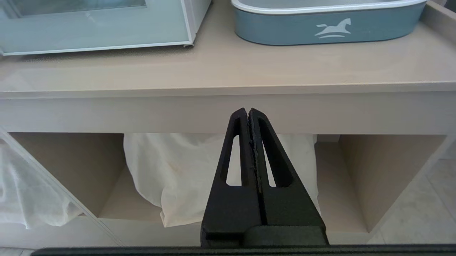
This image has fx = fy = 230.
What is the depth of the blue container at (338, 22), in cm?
38.6
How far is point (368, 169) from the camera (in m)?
0.63
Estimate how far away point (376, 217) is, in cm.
59.1
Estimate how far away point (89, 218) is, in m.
0.74
